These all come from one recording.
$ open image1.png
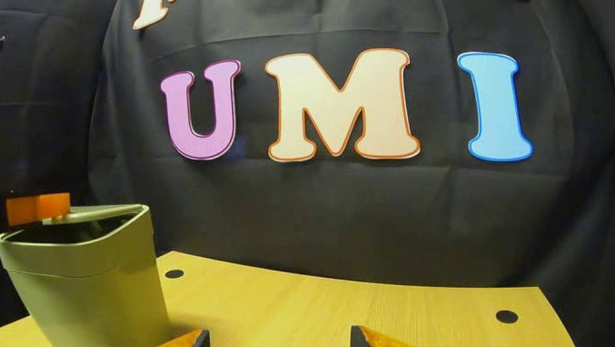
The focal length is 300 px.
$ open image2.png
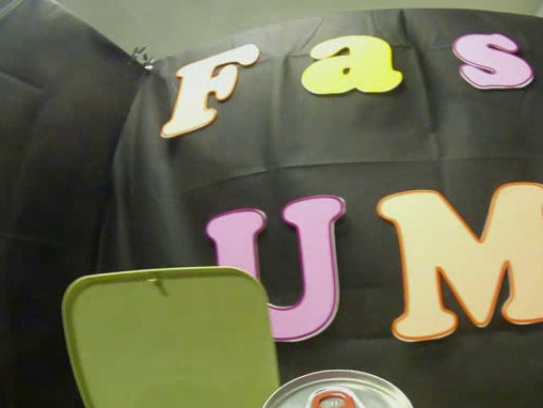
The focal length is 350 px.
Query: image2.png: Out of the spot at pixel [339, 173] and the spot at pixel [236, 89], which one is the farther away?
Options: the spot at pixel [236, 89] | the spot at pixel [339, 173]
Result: the spot at pixel [236, 89]
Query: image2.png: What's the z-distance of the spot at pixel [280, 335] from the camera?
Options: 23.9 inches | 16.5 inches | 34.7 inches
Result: 23.9 inches
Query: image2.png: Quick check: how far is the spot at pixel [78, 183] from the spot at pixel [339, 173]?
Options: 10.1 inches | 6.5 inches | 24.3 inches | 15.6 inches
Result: 24.3 inches
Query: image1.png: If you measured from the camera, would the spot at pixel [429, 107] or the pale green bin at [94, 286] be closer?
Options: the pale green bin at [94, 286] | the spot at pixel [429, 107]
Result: the pale green bin at [94, 286]
